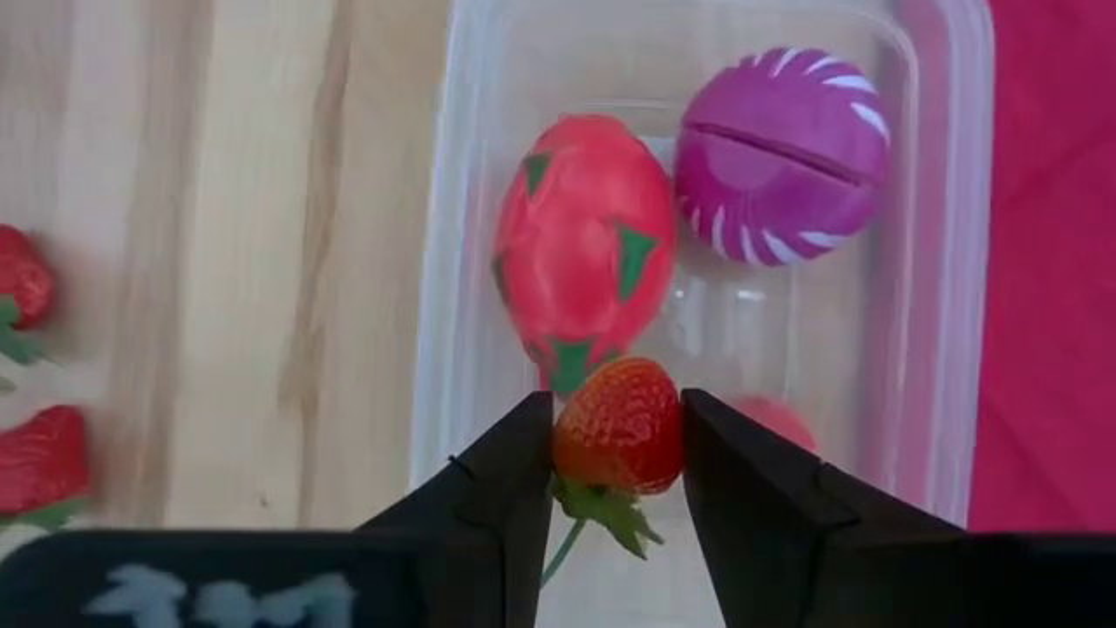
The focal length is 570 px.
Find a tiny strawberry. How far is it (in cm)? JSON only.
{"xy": [618, 430], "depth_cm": 9.5}
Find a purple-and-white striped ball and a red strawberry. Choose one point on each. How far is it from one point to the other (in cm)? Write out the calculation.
Purple-and-white striped ball: pixel (785, 138), depth ≈ 13.3 cm
Red strawberry: pixel (44, 459), depth ≈ 16.5 cm
Offset in the image plane ≈ 22.3 cm
Depth offset = 16.5 - 13.3 = 3.2 cm
Total distance = √(offset in the image plane² + depth offset²) = √(22.3² + 3.2²) = 22.5 cm
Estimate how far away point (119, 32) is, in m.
0.186
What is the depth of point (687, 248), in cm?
17.8
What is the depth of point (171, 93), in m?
0.185
